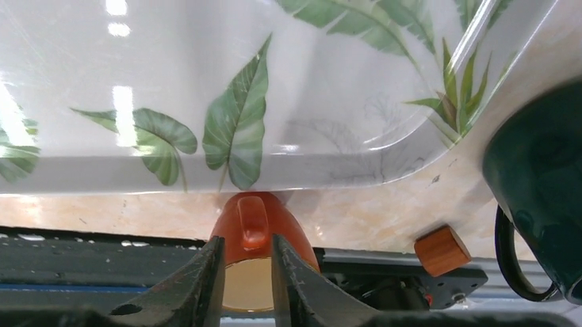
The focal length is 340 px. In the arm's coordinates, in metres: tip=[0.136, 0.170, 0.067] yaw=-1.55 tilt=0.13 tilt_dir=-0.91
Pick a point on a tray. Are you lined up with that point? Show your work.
Tray: at (112, 95)
Where the gripper would land: (240, 174)
Offset right in the picture ~ -0.054 m
Offset up in the picture ~ 0.044 m
Picture right, in the arm's axes = (cos(yaw), sin(yaw)) = (cos(-1.55), sin(-1.55)) = (0.021, -1.000)
Picture up, in the arm's axes = (-sin(yaw), cos(yaw)) = (1.000, 0.021)
Move = offset right * picture right + offset up * picture up = -0.054 * (0.021, -1.000) + 0.044 * (1.000, 0.021) = (0.043, 0.055) m
New position = tip + move = (0.136, 0.170) + (0.043, 0.055) = (0.179, 0.225) m
Distance to move = sqrt(0.043**2 + 0.055**2) = 0.070 m
Lined up (within 0.02 m)? 0.070 >= 0.02, so no
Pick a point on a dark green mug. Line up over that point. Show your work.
Dark green mug: at (537, 158)
Where the gripper would land: (240, 174)
Offset right in the picture ~ 0.148 m
Offset up in the picture ~ 0.013 m
Picture right, in the arm's axes = (cos(yaw), sin(yaw)) = (cos(-1.55), sin(-1.55)) = (0.021, -1.000)
Picture up, in the arm's axes = (-sin(yaw), cos(yaw)) = (1.000, 0.021)
Move = offset right * picture right + offset up * picture up = 0.148 * (0.021, -1.000) + 0.013 * (1.000, 0.021) = (0.016, -0.148) m
New position = tip + move = (0.136, 0.170) + (0.016, -0.148) = (0.152, 0.022) m
Distance to move = sqrt(0.016**2 + (-0.148)**2) = 0.149 m
Lined up before moving (within 0.02 m)? 0.149 >= 0.02, so no
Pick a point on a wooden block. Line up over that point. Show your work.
Wooden block: at (442, 252)
Where the gripper would land: (240, 174)
Offset right in the picture ~ 0.147 m
Offset up in the picture ~ -0.089 m
Picture right, in the arm's axes = (cos(yaw), sin(yaw)) = (cos(-1.55), sin(-1.55)) = (0.021, -1.000)
Picture up, in the arm's axes = (-sin(yaw), cos(yaw)) = (1.000, 0.021)
Move = offset right * picture right + offset up * picture up = 0.147 * (0.021, -1.000) + (-0.089) * (1.000, 0.021) = (-0.086, -0.149) m
New position = tip + move = (0.136, 0.170) + (-0.086, -0.149) = (0.050, 0.021) m
Distance to move = sqrt((-0.086)**2 + (-0.149)**2) = 0.172 m
Lined up before moving (within 0.02 m)? 0.172 >= 0.02, so no
